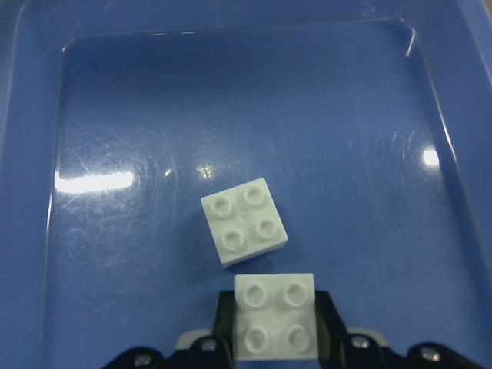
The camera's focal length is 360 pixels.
Question: What gripper opening do I need for the loose block at column 244, row 221, in millimetres? Answer in a sentence.
Answer: The estimated width of the loose block at column 244, row 221 is 32 millimetres.

Question: Distance from camera: which is greater, the held block at column 275, row 315 or the blue tray at column 137, row 91? Answer in a sentence.
Answer: Out of the held block at column 275, row 315 and the blue tray at column 137, row 91, the one further from the camera is the blue tray.

